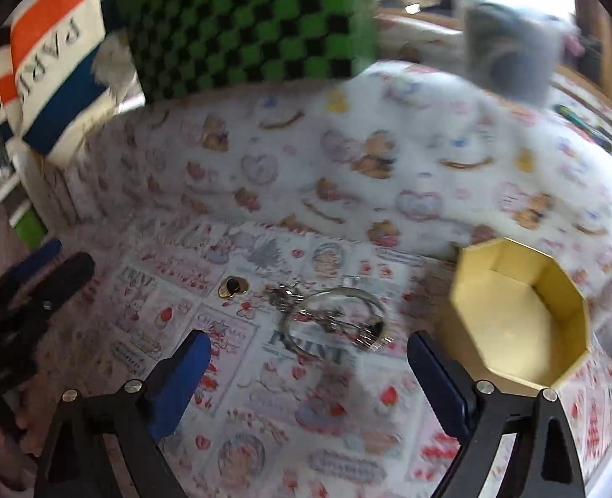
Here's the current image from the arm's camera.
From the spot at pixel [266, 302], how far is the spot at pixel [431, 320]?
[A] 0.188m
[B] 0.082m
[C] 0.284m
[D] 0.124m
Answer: [D] 0.124m
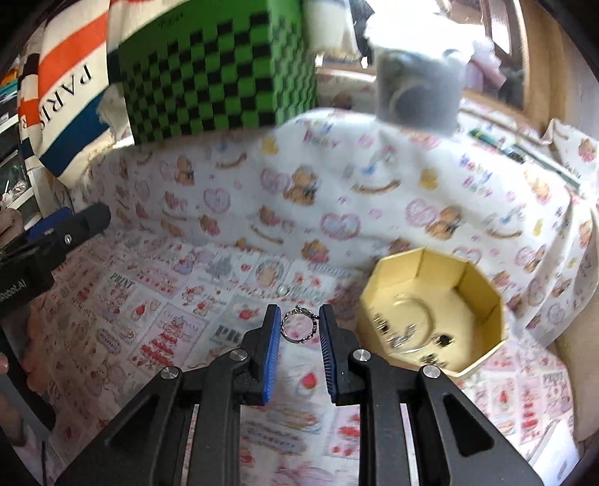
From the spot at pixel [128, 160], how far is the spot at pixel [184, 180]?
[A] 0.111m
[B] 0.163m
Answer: [A] 0.111m
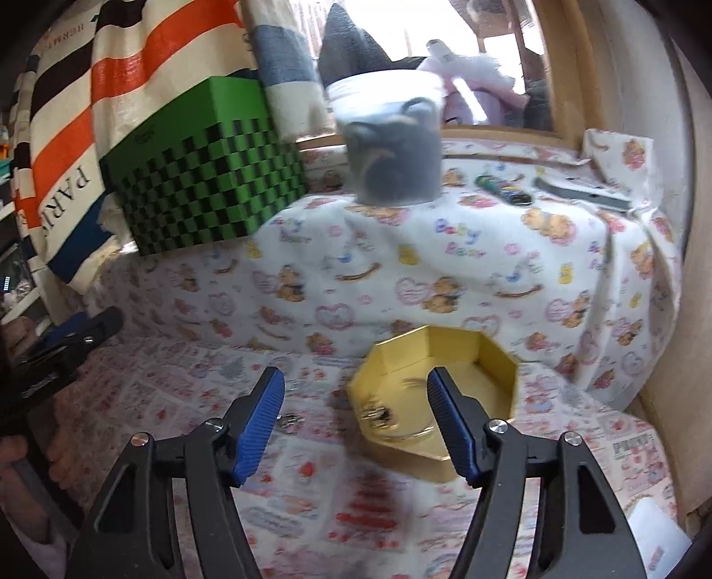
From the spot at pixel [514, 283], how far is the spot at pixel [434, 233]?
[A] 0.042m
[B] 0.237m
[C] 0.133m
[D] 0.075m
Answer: [D] 0.075m
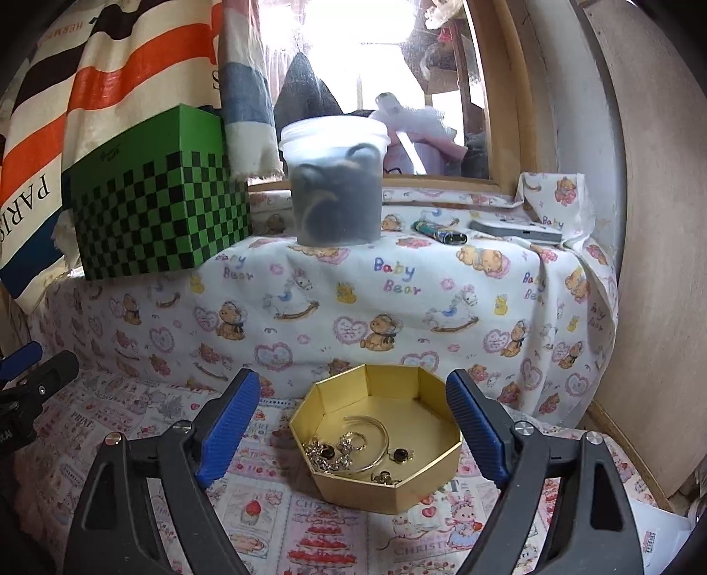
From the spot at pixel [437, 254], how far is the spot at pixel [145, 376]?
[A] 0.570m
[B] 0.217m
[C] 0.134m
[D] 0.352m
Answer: [D] 0.352m
